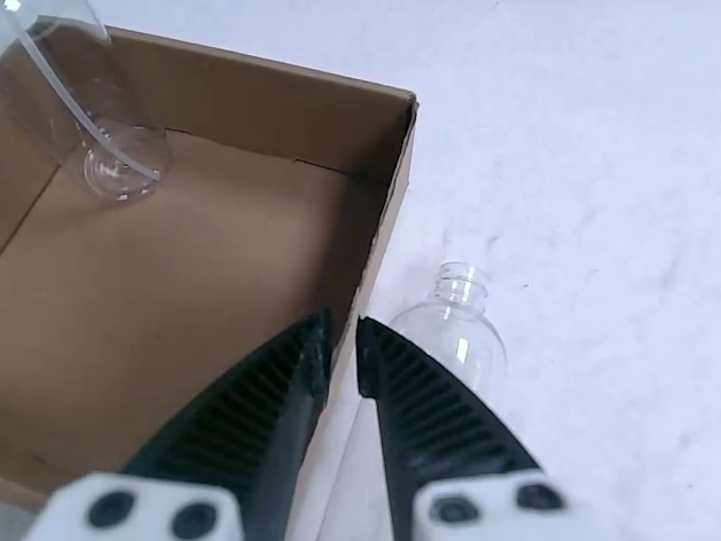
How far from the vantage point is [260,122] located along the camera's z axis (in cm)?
23.4

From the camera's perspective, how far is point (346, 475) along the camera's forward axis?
0.18m

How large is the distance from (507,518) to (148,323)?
181 millimetres

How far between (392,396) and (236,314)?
126 mm

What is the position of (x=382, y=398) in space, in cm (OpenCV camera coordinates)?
(0.5, 2.7, 11.0)

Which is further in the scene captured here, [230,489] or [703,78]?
[703,78]

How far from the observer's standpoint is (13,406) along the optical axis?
0.664ft

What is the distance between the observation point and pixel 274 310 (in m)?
0.22

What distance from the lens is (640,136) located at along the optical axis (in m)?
0.26

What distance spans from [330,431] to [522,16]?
268mm

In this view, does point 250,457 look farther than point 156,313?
No

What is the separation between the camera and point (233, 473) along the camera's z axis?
8.8 cm

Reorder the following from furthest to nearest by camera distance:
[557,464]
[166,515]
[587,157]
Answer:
[587,157], [557,464], [166,515]

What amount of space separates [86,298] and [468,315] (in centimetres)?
16.3

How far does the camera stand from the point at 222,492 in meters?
0.08

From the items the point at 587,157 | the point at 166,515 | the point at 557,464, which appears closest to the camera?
the point at 166,515

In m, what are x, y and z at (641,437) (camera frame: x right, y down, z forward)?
(0.104, 0.062, 0.191)

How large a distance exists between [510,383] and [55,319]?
0.620ft

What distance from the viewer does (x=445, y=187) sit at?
249mm

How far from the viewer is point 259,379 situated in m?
0.11

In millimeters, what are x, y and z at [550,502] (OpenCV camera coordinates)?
(29, 35, 78)

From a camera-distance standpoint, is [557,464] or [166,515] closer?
[166,515]

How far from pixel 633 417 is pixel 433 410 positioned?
0.13m
